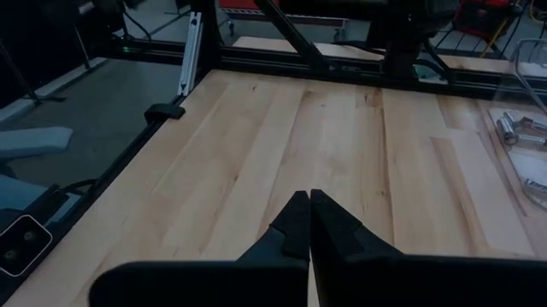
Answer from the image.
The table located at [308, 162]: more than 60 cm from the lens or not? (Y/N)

N

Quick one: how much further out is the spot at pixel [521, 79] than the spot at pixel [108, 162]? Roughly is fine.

around 8 cm

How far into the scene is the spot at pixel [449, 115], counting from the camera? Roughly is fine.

around 44 cm

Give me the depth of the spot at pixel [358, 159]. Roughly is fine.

around 37 cm

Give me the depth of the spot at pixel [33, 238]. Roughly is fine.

around 25 cm

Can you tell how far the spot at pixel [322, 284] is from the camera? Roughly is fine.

around 8 cm

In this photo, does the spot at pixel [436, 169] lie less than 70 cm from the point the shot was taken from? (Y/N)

Y

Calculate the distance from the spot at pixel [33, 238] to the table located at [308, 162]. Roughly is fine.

around 29 cm

